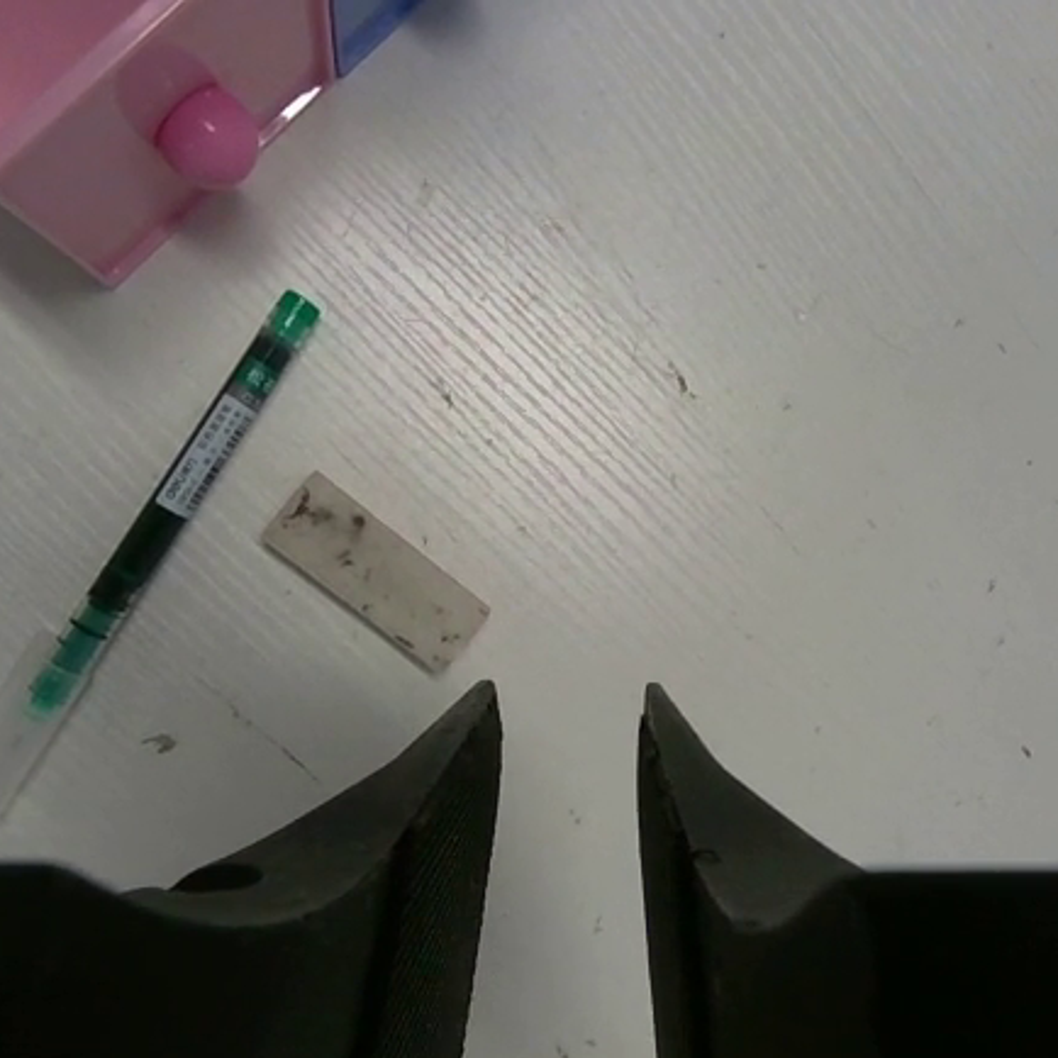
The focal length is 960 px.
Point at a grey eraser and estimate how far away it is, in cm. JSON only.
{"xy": [376, 574], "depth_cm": 22.9}
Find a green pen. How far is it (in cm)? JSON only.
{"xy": [169, 525], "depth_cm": 22.0}
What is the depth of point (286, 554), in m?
0.22
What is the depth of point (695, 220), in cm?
24.9
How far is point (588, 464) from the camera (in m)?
0.25
